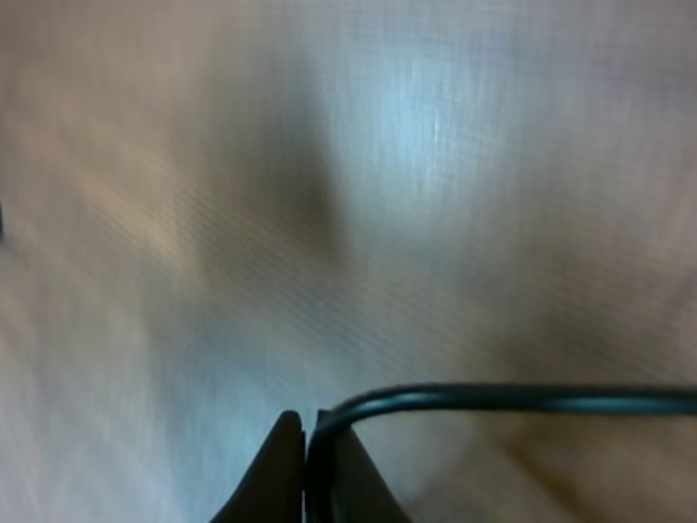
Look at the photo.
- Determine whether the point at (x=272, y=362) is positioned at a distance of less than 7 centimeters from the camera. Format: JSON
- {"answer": false}
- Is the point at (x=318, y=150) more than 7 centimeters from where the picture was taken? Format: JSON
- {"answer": true}
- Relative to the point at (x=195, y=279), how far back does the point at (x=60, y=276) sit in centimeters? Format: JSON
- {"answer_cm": 5.3}
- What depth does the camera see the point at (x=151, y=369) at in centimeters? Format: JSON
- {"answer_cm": 17.0}
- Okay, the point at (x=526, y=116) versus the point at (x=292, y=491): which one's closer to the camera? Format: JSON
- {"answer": "point at (x=292, y=491)"}
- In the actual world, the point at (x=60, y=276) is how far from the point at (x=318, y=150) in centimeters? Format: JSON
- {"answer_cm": 15.5}
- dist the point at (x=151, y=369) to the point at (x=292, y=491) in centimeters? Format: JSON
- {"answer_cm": 12.6}
